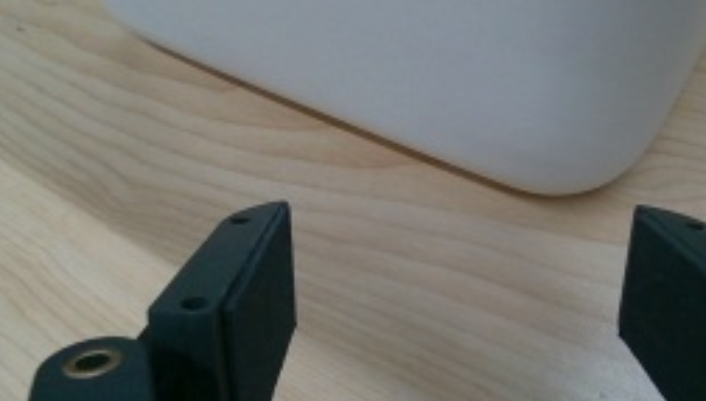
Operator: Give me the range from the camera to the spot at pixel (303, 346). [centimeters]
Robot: 18.6cm
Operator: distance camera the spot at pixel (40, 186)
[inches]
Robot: 9.8in
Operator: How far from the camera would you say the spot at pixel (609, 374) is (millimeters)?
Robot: 162mm
